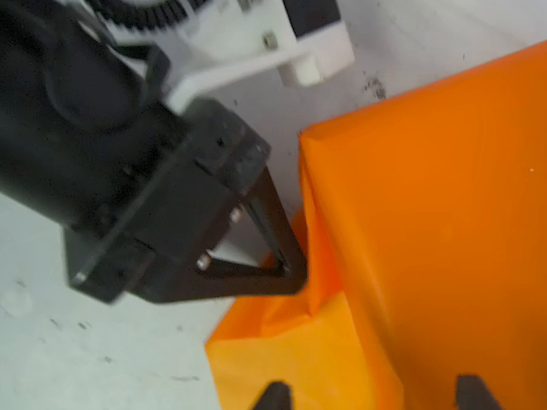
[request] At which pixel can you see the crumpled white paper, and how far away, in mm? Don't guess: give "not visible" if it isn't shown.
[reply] not visible
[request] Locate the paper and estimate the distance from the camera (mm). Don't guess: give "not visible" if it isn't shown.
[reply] column 517, row 194, 140 millimeters
